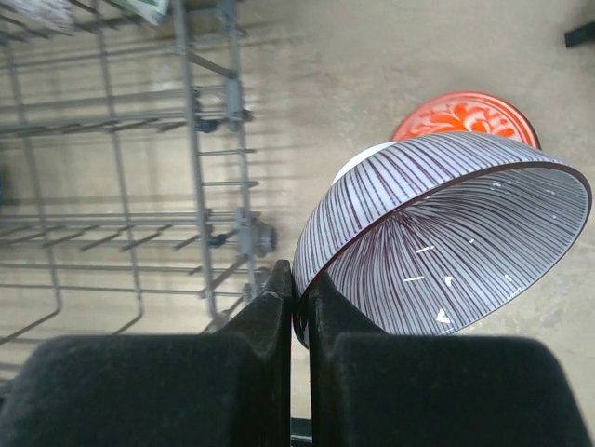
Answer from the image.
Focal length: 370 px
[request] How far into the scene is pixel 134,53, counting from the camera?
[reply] 0.374 m
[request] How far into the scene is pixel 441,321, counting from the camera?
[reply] 0.168 m
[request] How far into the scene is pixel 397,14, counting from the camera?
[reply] 0.318 m
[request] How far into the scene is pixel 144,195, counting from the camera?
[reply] 0.405 m
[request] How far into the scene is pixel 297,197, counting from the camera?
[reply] 0.371 m
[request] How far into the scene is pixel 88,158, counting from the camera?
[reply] 0.410 m
